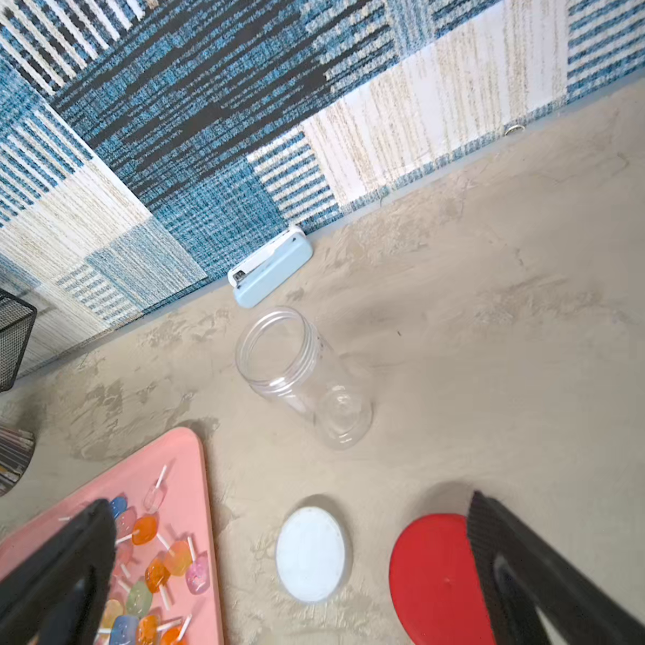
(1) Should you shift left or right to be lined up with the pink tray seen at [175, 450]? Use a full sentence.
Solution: To grasp the pink tray seen at [175, 450], the jaws have to slide left.
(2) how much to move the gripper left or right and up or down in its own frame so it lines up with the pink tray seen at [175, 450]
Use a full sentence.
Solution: The in-plane displacement from the gripper axis to the pink tray seen at [175, 450] amounts to 12.4 cm left and 19.4 cm down.
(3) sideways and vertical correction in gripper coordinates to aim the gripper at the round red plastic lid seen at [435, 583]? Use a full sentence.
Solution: To center the round red plastic lid seen at [435, 583] on the tool axis, the gripper moves 7.6 cm right and 12.1 cm down.
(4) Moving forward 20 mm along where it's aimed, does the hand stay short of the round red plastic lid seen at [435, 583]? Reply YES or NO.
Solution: YES
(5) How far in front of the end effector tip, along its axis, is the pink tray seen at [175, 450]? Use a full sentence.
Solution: The remaining forward travel before the fingers are even with the pink tray seen at [175, 450] is 21.6 cm.
